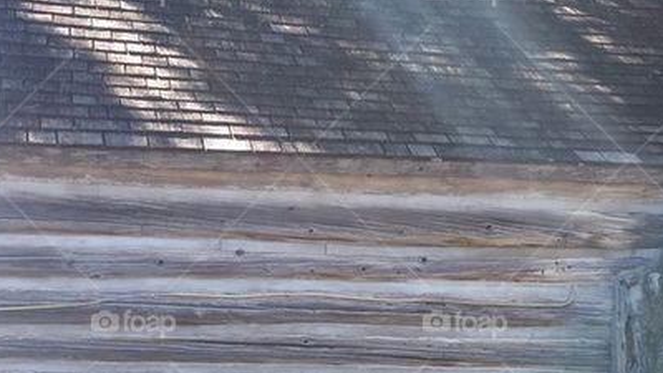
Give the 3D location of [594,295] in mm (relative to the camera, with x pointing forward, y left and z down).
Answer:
(7180, -1760, 729)

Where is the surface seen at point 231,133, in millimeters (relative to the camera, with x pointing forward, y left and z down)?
(6701, 593, -312)

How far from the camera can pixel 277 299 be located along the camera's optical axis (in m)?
6.83

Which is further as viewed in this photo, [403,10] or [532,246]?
[403,10]

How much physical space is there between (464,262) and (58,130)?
2613 millimetres

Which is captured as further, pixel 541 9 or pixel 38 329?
pixel 541 9

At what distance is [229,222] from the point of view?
267 inches

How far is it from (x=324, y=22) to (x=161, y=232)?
225 cm

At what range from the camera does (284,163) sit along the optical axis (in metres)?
6.69

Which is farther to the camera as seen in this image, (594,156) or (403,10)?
(403,10)

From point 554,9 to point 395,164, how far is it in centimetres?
284

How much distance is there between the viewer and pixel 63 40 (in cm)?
738

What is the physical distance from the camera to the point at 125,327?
6.70 metres

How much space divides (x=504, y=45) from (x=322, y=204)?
7.38 feet

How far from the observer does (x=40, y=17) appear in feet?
24.8

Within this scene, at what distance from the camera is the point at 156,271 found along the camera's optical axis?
6.72 metres

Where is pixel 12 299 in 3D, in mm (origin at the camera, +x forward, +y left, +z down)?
(6598, 1865, 670)

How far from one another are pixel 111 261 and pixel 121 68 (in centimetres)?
128

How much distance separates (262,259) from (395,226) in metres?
0.86

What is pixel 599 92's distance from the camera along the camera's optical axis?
25.6ft

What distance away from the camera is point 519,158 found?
6.85m
